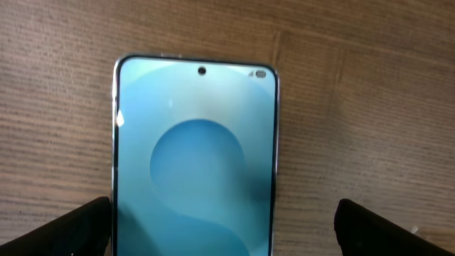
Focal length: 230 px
[request] The phone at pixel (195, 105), left of the hand or right of it?
[reply] Left
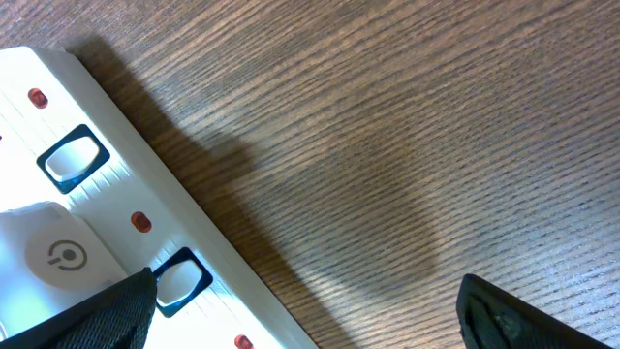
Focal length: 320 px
[request] The small red light at pixel (37, 97), left of the hand or right of it?
[reply] Left
